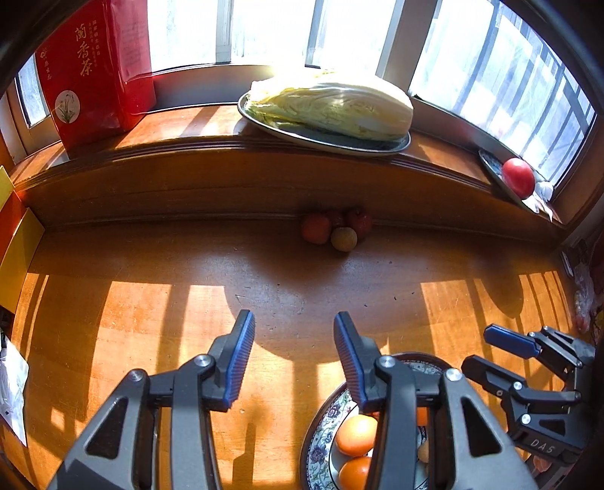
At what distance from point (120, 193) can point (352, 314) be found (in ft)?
0.92

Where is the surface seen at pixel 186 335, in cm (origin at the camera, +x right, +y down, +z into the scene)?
(-9.2, 6.8, 17.8)

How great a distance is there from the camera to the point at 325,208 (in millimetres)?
254

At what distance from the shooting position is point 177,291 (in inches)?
7.82

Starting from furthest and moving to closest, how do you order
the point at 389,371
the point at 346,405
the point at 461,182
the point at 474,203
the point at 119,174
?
the point at 474,203 > the point at 461,182 > the point at 119,174 > the point at 346,405 > the point at 389,371

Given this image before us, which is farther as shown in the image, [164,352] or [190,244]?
[190,244]

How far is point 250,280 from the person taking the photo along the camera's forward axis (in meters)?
0.21

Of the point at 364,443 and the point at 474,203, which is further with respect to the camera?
the point at 474,203

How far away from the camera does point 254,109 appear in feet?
0.58

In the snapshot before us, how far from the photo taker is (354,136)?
0.586 feet

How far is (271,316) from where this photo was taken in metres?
0.20

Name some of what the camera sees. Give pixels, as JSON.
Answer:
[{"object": "metal tray", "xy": [315, 136]}, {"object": "red box", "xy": [94, 71]}, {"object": "small dish", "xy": [496, 171]}]

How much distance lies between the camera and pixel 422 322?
21.0cm

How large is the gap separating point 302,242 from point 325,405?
6.38 inches

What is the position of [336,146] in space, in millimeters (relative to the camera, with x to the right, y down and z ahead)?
(31, -78, 146)

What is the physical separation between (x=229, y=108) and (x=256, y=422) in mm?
313

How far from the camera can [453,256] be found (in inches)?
10.54

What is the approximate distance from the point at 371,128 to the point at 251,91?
0.387ft
